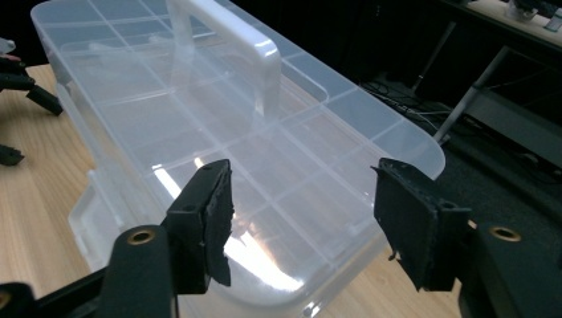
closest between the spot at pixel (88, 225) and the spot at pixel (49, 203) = The spot at pixel (88, 225).
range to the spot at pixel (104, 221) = 0.243 metres.
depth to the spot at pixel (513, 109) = 1.317 metres.
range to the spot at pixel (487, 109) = 1.387 metres.
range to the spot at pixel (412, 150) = 0.206 metres.
